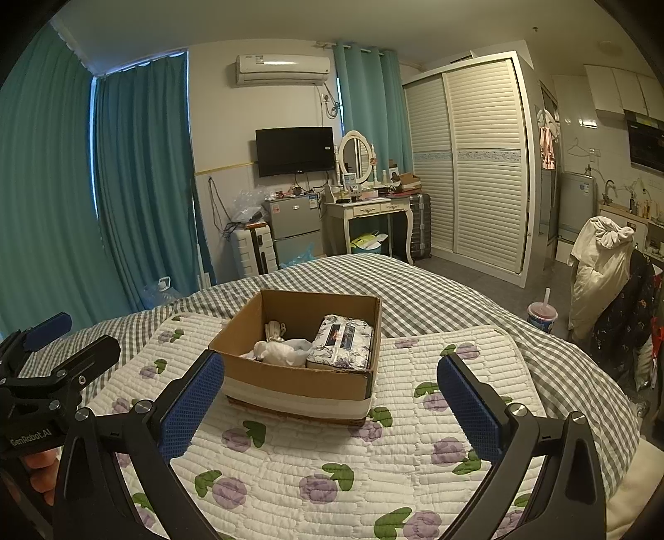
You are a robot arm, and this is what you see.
Where along the depth axis is the suitcase at pixel 252,251, counting from the camera, in cm? Leave out the unit.
183
closer one? pixel 416,94 / pixel 435,436
pixel 435,436
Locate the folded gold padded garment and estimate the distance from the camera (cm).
No folded gold padded garment visible.
Locate the drink cup with one point.
541,316
